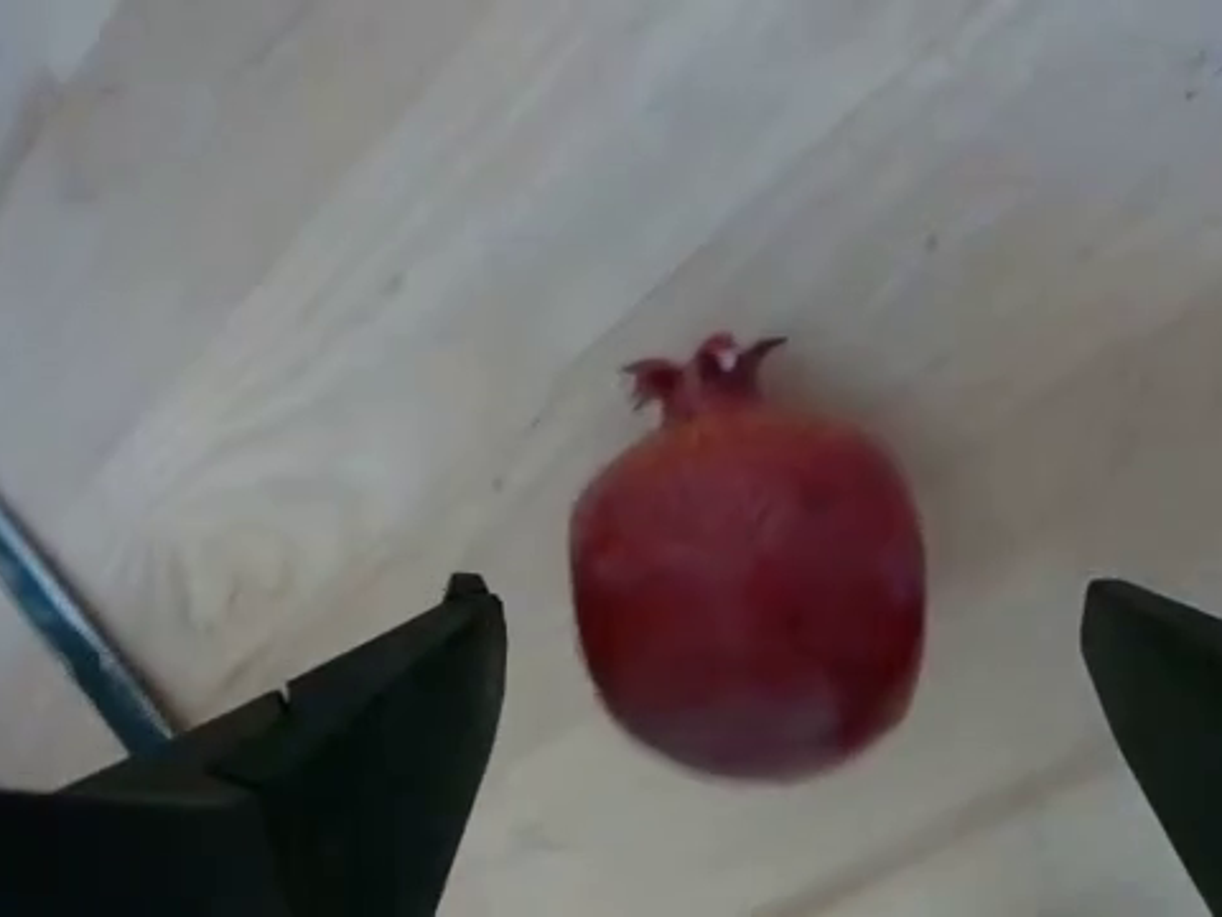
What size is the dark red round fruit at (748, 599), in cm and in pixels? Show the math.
Physical size ≈ 5.9 cm
Endpoints: (748, 347), (748, 778)
Size in pixels = 778 - 347 = 431 px
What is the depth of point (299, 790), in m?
0.063
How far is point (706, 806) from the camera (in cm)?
14.5
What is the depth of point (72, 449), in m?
0.164
